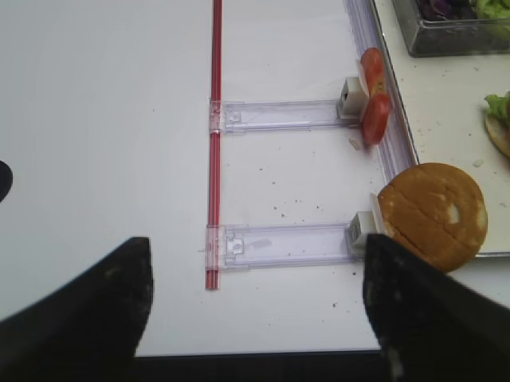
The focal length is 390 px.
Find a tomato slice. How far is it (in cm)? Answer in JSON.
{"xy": [374, 122], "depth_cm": 34.5}
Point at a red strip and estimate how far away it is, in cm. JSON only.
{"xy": [213, 274], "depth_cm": 32.7}
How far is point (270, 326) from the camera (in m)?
0.307
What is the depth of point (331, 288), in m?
0.320
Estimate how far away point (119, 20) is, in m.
0.481
